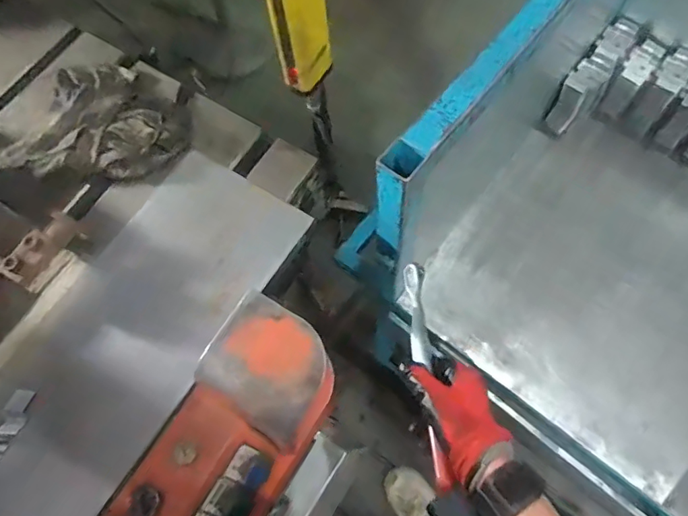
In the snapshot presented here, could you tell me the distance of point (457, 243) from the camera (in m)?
0.893

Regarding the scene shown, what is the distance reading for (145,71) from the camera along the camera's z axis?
2.418 feet

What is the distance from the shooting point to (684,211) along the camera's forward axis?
885 millimetres

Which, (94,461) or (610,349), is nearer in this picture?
(94,461)

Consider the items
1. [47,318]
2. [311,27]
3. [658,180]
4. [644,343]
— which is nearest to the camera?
[311,27]

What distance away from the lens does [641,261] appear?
2.811ft

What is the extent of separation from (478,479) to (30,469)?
45.3 cm

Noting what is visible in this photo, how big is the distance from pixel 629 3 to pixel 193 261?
37.04 inches

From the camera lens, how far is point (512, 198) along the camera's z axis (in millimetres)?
912

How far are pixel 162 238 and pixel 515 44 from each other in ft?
1.525

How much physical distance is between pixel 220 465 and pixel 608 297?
0.662 meters

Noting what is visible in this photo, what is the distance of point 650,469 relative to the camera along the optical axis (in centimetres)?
74.7

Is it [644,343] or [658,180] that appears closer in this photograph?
[644,343]

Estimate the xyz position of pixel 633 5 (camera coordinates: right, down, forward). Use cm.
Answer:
(54.7, -47.7, 96.2)

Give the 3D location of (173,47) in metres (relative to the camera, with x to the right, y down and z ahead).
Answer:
(-0.606, -0.749, 1.818)

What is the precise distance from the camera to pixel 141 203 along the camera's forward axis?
658 millimetres

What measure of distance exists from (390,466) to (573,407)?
657mm

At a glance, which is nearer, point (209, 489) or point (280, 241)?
point (209, 489)

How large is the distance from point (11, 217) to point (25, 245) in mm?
101

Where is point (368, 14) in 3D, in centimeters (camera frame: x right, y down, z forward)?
(10.9, -105.9, 221.8)

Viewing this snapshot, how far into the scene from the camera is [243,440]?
1.826 feet

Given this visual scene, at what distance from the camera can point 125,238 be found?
635mm

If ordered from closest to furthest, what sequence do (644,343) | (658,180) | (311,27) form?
(311,27) → (644,343) → (658,180)
